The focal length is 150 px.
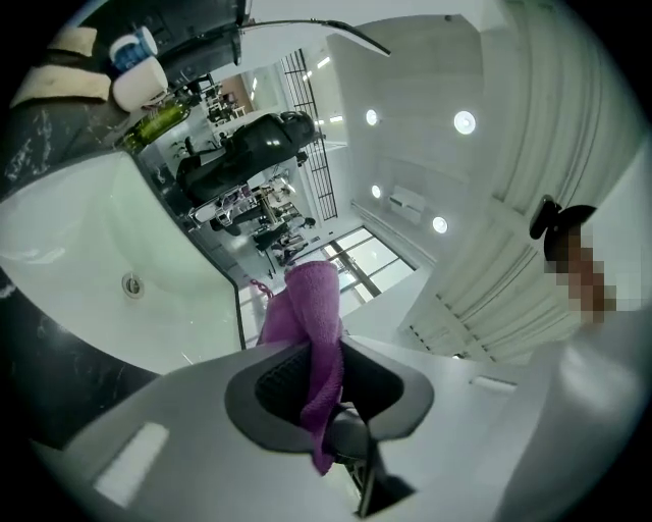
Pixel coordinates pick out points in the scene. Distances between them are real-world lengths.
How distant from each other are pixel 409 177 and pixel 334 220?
3.48 metres

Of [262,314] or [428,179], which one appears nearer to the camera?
[262,314]

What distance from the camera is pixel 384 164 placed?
489.9 centimetres

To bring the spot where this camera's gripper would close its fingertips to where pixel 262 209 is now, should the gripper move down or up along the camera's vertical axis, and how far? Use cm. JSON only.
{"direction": "up", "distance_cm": 39.1}

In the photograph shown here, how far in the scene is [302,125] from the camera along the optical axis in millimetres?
701

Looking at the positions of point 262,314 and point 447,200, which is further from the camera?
point 447,200

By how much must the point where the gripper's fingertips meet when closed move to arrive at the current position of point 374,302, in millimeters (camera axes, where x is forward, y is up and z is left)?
(4174, -1126, -1406)

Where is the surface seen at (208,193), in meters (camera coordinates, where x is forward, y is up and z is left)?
(0.653, 0.357, 0.609)

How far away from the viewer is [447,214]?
3693mm

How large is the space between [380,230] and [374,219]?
562 millimetres

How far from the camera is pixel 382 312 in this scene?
159.78 inches

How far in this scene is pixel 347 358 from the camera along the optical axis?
0.09m

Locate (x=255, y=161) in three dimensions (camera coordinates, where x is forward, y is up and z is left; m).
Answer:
(0.682, 0.521, 0.365)

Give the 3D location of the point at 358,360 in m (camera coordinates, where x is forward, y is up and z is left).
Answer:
(0.077, -0.056, -0.018)

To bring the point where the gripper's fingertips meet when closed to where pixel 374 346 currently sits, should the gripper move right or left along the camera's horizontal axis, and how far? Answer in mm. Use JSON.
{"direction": "right", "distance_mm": 21}

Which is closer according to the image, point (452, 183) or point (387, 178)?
point (452, 183)

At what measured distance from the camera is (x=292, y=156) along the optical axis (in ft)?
2.30

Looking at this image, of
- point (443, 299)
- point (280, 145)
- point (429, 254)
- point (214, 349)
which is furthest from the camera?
point (429, 254)

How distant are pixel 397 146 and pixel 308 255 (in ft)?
16.90

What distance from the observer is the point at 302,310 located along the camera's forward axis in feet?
0.32

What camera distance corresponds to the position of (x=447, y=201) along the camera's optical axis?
3.53 metres

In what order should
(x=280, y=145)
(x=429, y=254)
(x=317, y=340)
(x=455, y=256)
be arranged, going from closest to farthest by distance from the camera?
(x=317, y=340) → (x=280, y=145) → (x=455, y=256) → (x=429, y=254)

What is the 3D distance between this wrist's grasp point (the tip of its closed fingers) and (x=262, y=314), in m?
0.47

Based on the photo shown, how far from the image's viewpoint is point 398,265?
521.6 cm

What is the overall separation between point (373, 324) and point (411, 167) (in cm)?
488.5

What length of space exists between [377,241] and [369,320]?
3.33 metres

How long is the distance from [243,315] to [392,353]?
1.368 feet
